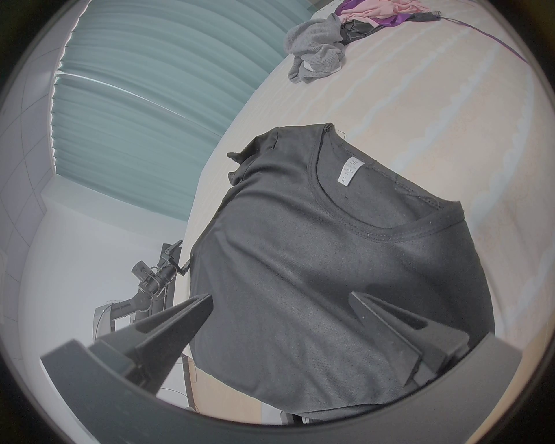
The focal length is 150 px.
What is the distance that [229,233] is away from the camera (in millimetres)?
316

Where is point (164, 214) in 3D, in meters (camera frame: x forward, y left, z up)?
(2.246, 1.980, 0.127)

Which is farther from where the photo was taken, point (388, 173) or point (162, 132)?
point (162, 132)

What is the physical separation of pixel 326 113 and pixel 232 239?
28.6 centimetres

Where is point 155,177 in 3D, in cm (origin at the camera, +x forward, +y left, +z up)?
(166.7, 168.6, 60.7)

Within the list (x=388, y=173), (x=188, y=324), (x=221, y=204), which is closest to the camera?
(x=188, y=324)

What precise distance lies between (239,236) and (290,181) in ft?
0.46

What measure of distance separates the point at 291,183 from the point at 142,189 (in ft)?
8.44

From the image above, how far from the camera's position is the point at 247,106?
0.80 metres

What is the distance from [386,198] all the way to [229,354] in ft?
1.00

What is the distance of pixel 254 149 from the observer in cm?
34.1

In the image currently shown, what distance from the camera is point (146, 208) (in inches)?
79.67

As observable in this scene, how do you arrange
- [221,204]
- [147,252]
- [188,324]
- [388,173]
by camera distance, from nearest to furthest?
[188,324] → [388,173] → [221,204] → [147,252]

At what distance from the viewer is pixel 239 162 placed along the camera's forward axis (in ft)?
1.19

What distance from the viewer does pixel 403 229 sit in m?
0.09

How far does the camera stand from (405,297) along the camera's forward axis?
0.07 metres

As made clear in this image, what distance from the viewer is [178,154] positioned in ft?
4.95

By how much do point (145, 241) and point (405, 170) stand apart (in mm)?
2704

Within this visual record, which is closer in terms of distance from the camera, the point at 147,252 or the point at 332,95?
the point at 332,95

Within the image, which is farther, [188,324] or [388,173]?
[388,173]

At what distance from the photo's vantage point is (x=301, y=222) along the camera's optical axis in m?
0.17

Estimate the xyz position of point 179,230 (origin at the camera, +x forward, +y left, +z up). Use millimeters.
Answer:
(2333, 1697, -150)

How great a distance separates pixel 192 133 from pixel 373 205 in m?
1.85
